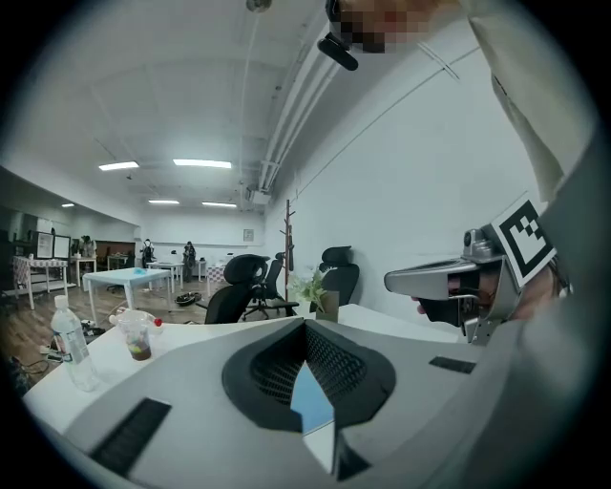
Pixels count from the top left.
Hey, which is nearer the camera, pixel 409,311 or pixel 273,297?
pixel 409,311
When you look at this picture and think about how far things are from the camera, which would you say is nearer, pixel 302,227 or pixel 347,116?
pixel 347,116
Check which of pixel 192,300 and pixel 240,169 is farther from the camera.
pixel 240,169
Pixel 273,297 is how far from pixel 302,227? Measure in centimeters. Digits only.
130
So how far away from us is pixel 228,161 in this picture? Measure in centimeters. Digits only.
232
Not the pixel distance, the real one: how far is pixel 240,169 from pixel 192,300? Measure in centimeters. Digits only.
298
